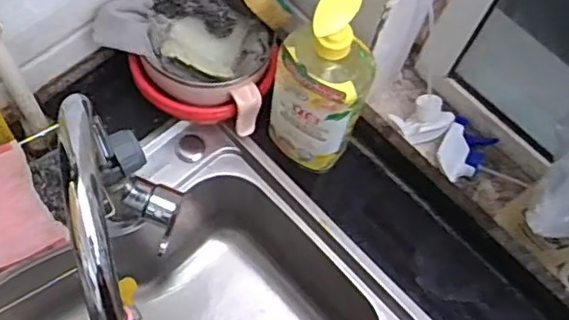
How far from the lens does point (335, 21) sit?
0.534 m

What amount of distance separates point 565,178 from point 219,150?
1.272 ft

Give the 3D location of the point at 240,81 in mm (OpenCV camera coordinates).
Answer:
(-50, -88, 686)

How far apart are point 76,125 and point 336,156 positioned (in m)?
0.391

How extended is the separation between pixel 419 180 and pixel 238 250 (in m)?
0.285

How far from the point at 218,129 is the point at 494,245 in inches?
13.85

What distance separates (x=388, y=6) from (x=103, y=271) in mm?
391

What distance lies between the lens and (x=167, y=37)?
67.3 cm

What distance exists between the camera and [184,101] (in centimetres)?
70.2

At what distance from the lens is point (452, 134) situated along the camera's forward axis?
79.1 cm

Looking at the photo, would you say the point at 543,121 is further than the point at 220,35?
Yes

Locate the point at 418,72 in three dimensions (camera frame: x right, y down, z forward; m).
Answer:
(0.172, -0.113, 0.810)

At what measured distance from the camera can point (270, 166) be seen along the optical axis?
751 millimetres

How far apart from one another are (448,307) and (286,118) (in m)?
0.476

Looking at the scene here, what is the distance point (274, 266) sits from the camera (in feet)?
2.846

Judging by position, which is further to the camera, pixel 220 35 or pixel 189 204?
pixel 189 204

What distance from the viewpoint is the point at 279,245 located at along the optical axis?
908mm

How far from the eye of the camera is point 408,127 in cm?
78.0

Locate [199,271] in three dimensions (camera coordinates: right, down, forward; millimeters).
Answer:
(-124, 162, 876)

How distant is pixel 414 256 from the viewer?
38.15 inches
